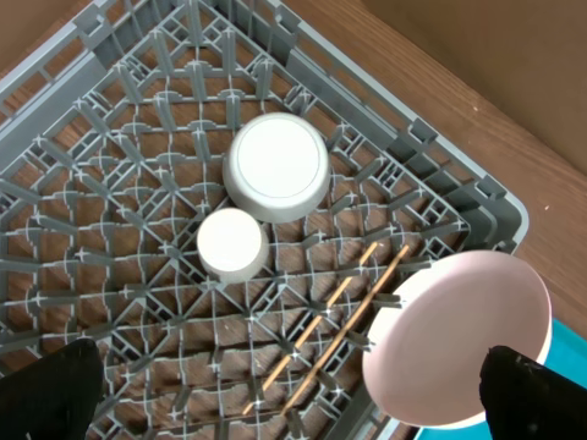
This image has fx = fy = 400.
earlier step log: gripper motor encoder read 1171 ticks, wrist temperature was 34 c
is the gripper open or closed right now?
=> open
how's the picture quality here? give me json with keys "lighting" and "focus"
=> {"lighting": "bright enough to see clearly", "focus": "mostly sharp"}
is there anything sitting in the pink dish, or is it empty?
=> it's empty
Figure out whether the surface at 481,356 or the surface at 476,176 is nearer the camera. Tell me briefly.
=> The surface at 481,356 is the nearer one.
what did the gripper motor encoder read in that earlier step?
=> the gripper motor encoder read 1171 ticks.
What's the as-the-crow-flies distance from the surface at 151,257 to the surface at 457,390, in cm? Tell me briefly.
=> About 33.2cm, straight-line.
